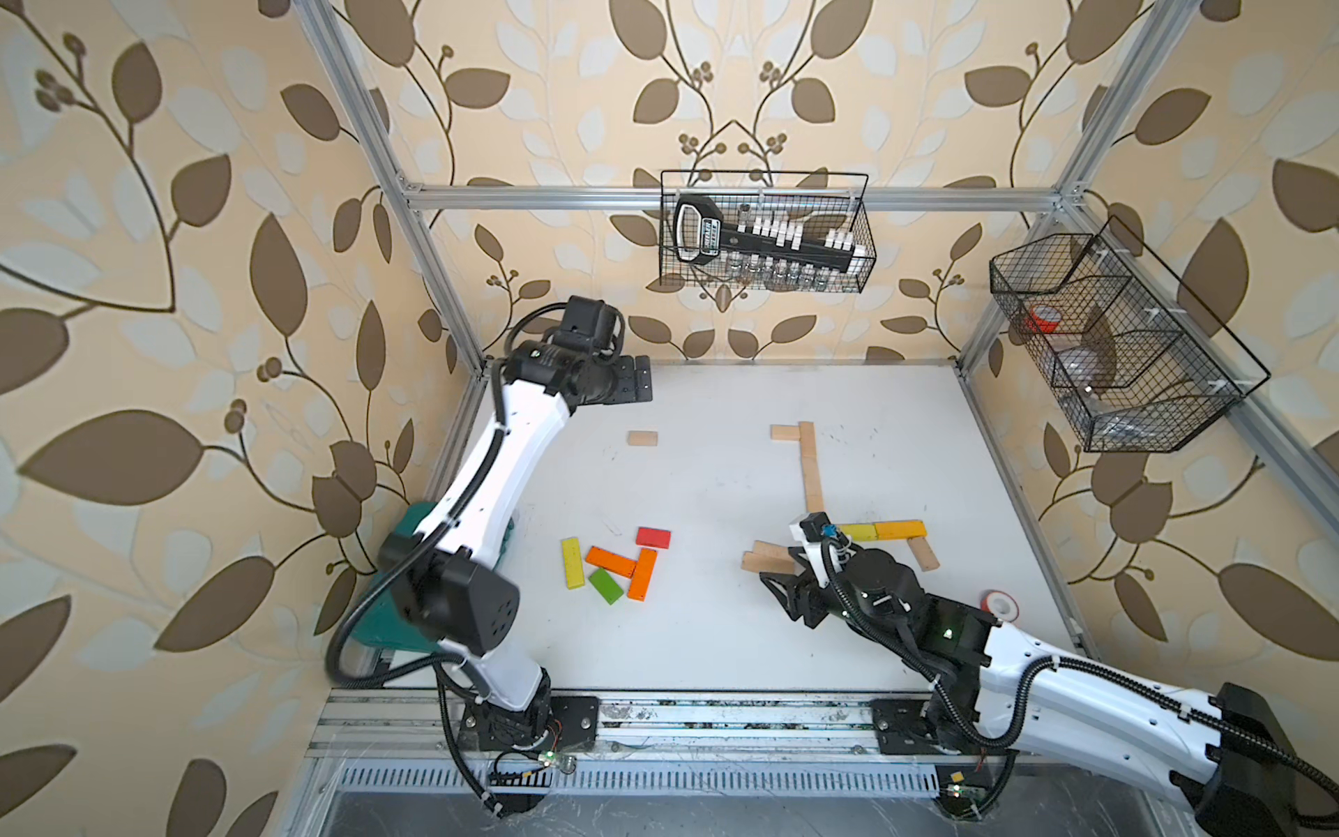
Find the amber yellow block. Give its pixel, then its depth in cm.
(891, 529), 93.7 cm
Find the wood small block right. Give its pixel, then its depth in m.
(780, 433), 1.089 m
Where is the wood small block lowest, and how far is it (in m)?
(921, 549), 0.925 m
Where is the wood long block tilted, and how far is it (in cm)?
(808, 448), 107.2 cm
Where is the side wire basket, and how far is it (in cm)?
(1097, 332), 82.5 cm
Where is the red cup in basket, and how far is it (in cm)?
(1044, 318), 82.2 cm
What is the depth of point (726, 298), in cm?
112.5
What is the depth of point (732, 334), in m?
1.199
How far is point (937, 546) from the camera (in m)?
0.930
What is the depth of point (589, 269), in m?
1.065
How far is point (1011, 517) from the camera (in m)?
0.976
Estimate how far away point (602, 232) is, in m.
1.002
